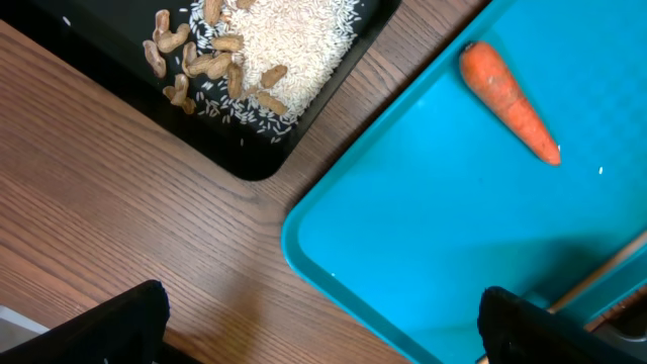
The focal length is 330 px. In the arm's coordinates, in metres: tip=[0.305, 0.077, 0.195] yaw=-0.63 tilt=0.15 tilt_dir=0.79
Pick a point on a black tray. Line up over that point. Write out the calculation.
Black tray: at (97, 44)
Going straight down, the gripper lands at: (318, 152)
Gap right in the image ~ -0.174 m
Gap up in the image ~ 0.086 m
Image right, in the arm's axes = (cos(yaw), sin(yaw)) = (cos(-0.63), sin(-0.63)) = (0.808, -0.589)
Image up, in the arm's axes = (-sin(yaw), cos(yaw)) = (0.589, 0.808)
Move = gap right * image right + gap up * image up = -0.174 * (0.808, -0.589) + 0.086 * (0.589, 0.808) = (-0.090, 0.172) m
Target = tip + move = (0.305, 0.077) + (-0.090, 0.172) = (0.215, 0.249) m
Length of the move = sqrt((-0.090)**2 + 0.172**2) = 0.194 m
Already lined up (within 0.02 m)? 0.194 >= 0.02, so no
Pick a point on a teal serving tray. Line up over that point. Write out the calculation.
Teal serving tray: at (439, 216)
Going straight down, the gripper lands at: (318, 152)
Gap right in the image ~ 0.112 m
Gap up in the image ~ -0.060 m
Image right, in the arm's axes = (cos(yaw), sin(yaw)) = (cos(-0.63), sin(-0.63)) = (0.808, -0.589)
Image up, in the arm's axes = (-sin(yaw), cos(yaw)) = (0.589, 0.808)
Move = gap right * image right + gap up * image up = 0.112 * (0.808, -0.589) + (-0.060) * (0.589, 0.808) = (0.055, -0.114) m
Target = tip + move = (0.305, 0.077) + (0.055, -0.114) = (0.360, -0.037) m
Length of the move = sqrt(0.055**2 + (-0.114)**2) = 0.127 m
Already lined up (within 0.02 m)? 0.127 >= 0.02, so no
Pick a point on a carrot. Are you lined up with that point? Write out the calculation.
Carrot: at (488, 77)
Going straight down, the gripper lands at: (318, 152)
Gap right in the image ~ 0.124 m
Gap up in the image ~ 0.064 m
Image right, in the arm's axes = (cos(yaw), sin(yaw)) = (cos(-0.63), sin(-0.63)) = (0.808, -0.589)
Image up, in the arm's axes = (-sin(yaw), cos(yaw)) = (0.589, 0.808)
Move = gap right * image right + gap up * image up = 0.124 * (0.808, -0.589) + 0.064 * (0.589, 0.808) = (0.138, -0.021) m
Target = tip + move = (0.305, 0.077) + (0.138, -0.021) = (0.443, 0.056) m
Length of the move = sqrt(0.138**2 + (-0.021)**2) = 0.140 m
Lined up (within 0.02 m)? 0.140 >= 0.02, so no
